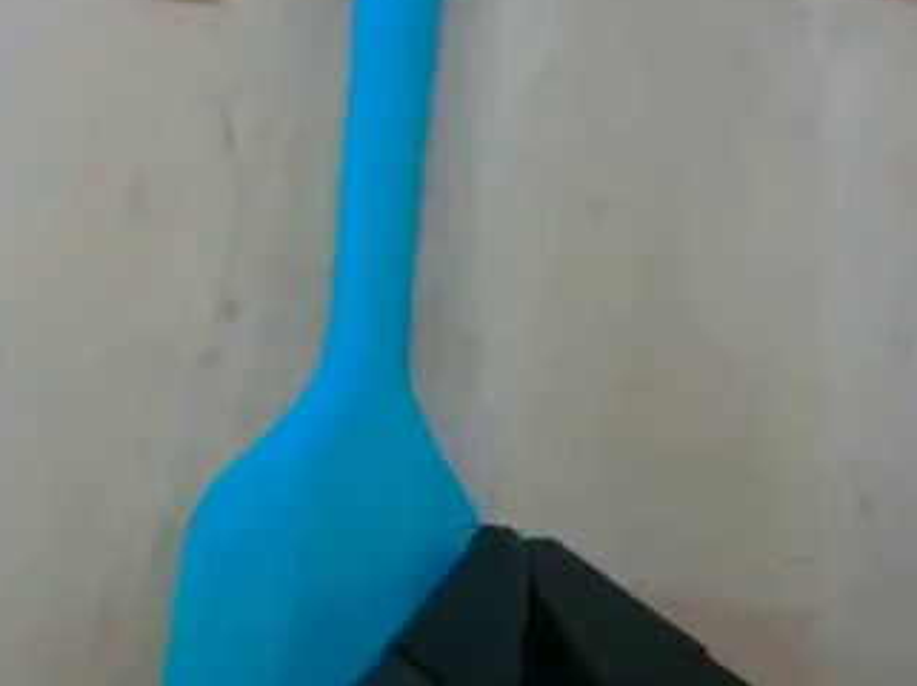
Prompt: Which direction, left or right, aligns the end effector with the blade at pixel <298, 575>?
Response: Left.

